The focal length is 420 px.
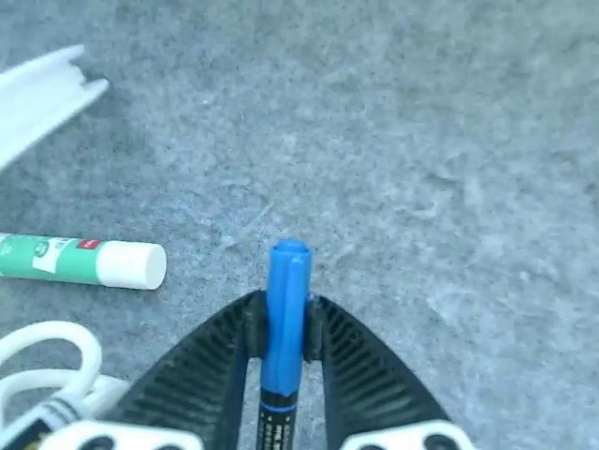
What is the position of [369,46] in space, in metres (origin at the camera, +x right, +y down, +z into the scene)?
(0.024, -0.073, 0.172)

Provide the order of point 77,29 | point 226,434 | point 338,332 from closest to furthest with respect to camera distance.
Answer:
point 226,434 < point 338,332 < point 77,29

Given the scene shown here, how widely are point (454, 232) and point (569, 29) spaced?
88mm

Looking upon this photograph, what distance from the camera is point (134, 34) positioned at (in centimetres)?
18.7

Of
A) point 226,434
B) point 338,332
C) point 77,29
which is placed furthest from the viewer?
point 77,29

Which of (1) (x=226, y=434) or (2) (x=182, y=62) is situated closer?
(1) (x=226, y=434)

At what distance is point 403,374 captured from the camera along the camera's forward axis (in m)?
0.10

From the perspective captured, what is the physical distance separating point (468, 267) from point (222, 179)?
110 millimetres

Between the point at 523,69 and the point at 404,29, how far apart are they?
49 mm

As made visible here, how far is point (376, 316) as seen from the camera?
0.584 ft

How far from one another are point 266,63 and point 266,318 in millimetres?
112

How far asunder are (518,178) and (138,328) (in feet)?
0.58

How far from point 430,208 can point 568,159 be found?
0.180 feet

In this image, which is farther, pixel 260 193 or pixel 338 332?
pixel 260 193

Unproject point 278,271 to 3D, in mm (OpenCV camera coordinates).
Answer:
(-9, 13, 121)

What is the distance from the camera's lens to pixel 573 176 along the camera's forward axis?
16.4 centimetres

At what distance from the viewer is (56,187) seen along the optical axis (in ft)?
0.65

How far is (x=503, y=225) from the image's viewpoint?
0.553 feet

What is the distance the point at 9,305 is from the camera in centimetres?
20.6

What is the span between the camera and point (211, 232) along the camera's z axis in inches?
7.39

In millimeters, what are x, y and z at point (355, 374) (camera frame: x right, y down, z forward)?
(10, 34, 96)

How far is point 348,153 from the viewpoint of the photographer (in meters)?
0.18

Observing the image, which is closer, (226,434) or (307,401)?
(226,434)
